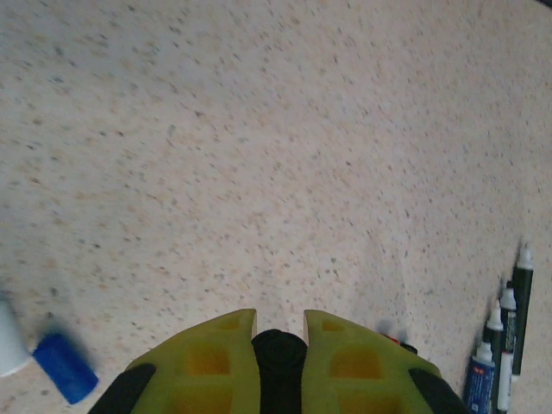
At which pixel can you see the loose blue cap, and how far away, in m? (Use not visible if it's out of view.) (65, 366), 0.16 metres
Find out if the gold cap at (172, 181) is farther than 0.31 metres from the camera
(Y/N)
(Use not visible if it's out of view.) not visible
